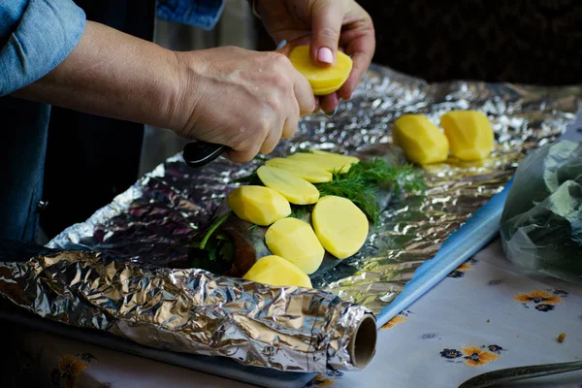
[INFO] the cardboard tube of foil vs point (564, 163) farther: point (564, 163)
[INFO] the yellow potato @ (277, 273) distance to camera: 84 centimeters
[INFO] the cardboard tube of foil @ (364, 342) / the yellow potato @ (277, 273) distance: 11 centimeters
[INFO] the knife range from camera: 88 centimeters
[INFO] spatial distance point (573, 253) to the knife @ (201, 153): 35 centimeters
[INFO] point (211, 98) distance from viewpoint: 86 centimeters
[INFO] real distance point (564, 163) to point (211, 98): 38 centimeters
